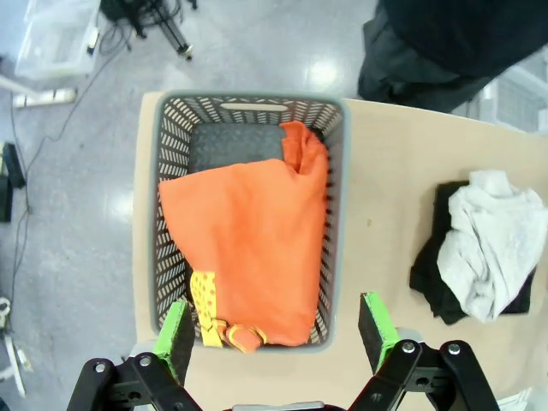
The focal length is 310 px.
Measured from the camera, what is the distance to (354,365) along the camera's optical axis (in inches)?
18.70

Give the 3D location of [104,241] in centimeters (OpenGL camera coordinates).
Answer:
(-83.3, -17.1, -137.9)

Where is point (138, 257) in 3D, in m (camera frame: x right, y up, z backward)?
(-0.221, -0.082, -0.472)

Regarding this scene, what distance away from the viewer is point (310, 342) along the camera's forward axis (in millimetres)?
359

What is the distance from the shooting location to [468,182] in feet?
1.450

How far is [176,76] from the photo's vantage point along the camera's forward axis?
1336 millimetres

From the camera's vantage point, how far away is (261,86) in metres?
1.330

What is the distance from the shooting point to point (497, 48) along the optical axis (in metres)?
0.384

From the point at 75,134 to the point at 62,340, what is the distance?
1.185 m

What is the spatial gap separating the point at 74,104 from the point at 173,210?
58.82 inches

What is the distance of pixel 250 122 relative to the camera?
0.450 m

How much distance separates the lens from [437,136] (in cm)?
45.4

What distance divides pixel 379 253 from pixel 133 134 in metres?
1.292

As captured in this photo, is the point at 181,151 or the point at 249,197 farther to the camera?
the point at 181,151

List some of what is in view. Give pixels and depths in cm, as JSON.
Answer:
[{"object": "black bottoms", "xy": [426, 274], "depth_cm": 43.4}]

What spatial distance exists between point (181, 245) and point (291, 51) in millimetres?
1262

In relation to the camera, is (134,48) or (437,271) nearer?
(437,271)

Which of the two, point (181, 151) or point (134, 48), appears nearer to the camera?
point (181, 151)
